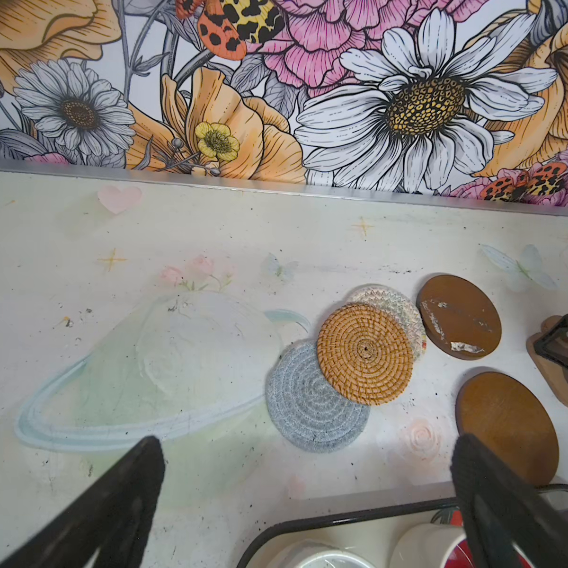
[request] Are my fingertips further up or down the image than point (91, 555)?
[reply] The fingertips are further up in the image.
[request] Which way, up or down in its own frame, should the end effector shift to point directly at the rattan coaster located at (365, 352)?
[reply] For pointing at the rattan coaster located at (365, 352), the required vertical shift in the gripper frame is down.
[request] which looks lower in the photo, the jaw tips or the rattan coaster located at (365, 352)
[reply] In the photo, the jaw tips appear lower than the rattan coaster located at (365, 352).
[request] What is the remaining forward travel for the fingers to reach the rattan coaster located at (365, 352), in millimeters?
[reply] Still 219 mm.
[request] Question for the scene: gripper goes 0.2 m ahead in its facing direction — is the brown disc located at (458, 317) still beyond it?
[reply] Yes
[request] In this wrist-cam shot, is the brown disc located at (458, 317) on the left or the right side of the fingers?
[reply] That's right.
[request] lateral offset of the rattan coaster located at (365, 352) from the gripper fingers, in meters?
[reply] 0.065 m to the right to line up with the rattan coaster located at (365, 352).
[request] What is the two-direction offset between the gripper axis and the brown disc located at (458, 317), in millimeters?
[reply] To center the brown disc located at (458, 317) on the tool axis, the gripper moves 193 mm to the right and 140 mm down.
